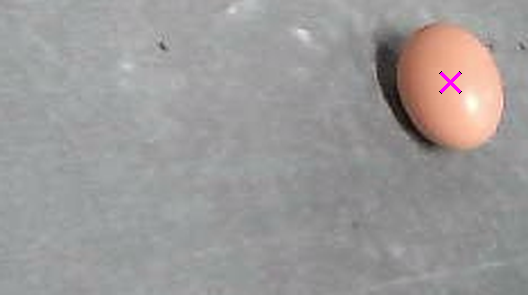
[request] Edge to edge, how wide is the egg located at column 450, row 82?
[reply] ~4.5 centimeters
